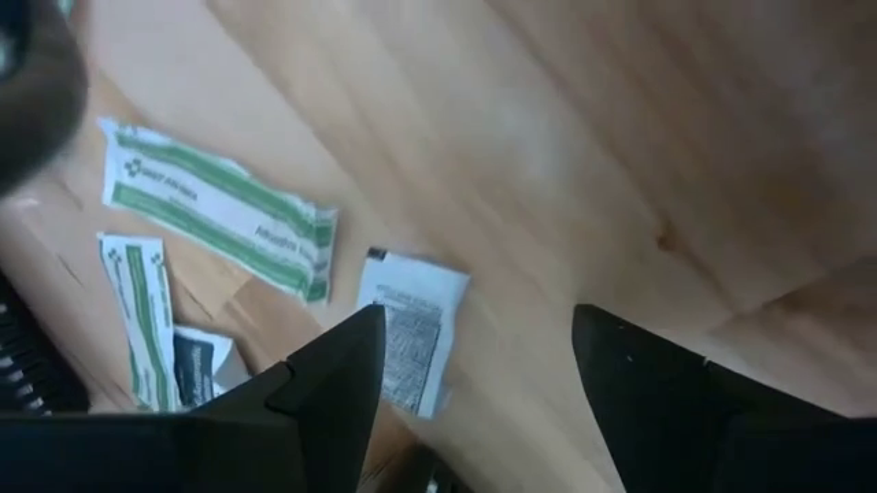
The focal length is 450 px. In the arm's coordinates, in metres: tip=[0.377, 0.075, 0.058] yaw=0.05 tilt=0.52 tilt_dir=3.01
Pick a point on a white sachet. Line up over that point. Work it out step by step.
White sachet: pixel (411, 330)
Spot straight below the gripper: (499, 313)
Error right in the image ≈ -0.019 m
Error up in the image ≈ -0.005 m
Image right, in the arm's axes = (cos(yaw), sin(yaw)) = (cos(0.05), sin(0.05)) = (0.999, 0.050)
Image up, in the arm's axes = (-sin(yaw), cos(yaw)) = (-0.050, 0.999)
Move = error right × image right + error up × image up = -0.019 × (0.999, 0.050) + (-0.005) × (-0.050, 0.999) = (-0.019, -0.006) m
Goal = tip + move = (0.377, 0.075) + (-0.019, -0.006) = (0.358, 0.069) m
Length of the move = √((-0.019)² + (-0.006)²) = 0.01992 m
Lined up before moving (within 0.02 m)? 0.01992 < 0.02, so yes
